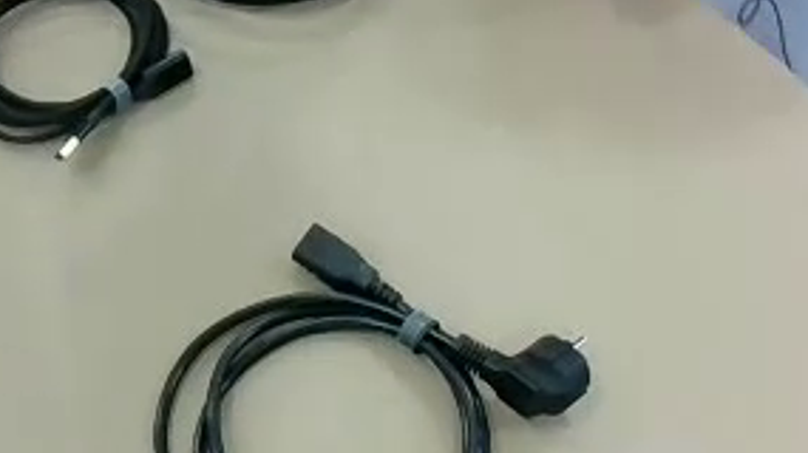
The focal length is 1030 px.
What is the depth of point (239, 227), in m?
0.56
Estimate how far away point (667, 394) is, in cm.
51.2
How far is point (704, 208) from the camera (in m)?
0.57
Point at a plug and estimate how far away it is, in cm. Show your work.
Pixel: (548, 377)
Endpoints: (483, 380), (590, 373)
Apparent size = sqrt((590 - 483)^2 + (380 - 373)^2) = 107 px
Physical size: about 5.3 cm
Depth = focal length * physical size / apparent size = 1030 * 5.3 / 107 = 51.0 cm
